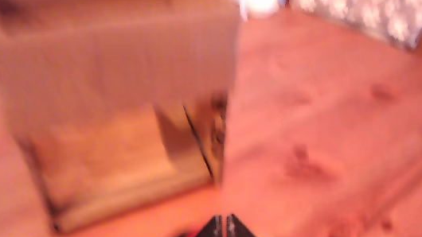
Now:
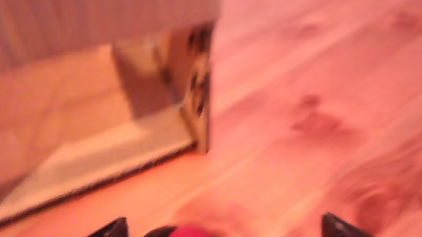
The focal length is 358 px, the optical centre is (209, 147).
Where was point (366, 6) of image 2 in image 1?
[350, 83]
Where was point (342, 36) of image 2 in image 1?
[329, 105]
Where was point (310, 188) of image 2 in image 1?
[295, 214]
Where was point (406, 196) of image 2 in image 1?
[369, 223]
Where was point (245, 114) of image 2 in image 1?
[250, 159]
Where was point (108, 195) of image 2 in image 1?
[146, 211]
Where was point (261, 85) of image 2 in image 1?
[263, 139]
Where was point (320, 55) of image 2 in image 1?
[310, 118]
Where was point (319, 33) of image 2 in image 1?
[311, 103]
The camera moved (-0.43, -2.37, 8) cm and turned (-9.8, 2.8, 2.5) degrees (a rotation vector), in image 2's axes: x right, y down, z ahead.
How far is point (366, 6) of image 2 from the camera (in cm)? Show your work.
In image 1: (350, 83)
Lens distortion: small
Corrected for the turn = (350, 83) rotated by (9.8, -2.8, -2.5) degrees = (332, 13)
Disparity in x = 332 - 366 = -34 px
Pixels from centre = 332 - 209 = 123 px
Depth = (focal length * move right - pixels from centre * move ahead) / disparity = (358 * (-0.43) - 123 * 8) / (-34) = (-153.94 - 984) / (-34) = -1137.94 / (-34) = 33.5 cm
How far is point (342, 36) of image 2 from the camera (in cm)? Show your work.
In image 1: (329, 105)
Lens distortion: small
Corrected for the turn = (329, 105) rotated by (9.8, -2.8, -2.5) degrees = (310, 37)
Disparity in x = 310 - 342 = -32 px
Pixels from centre = 310 - 209 = 101 px
Depth = (focal length * move right - pixels from centre * move ahead) / disparity = (358 * (-0.43) - 101 * 8) / (-32) = (-153.94 - 808) / (-32) = -961.94 / (-32) = 30.1 cm
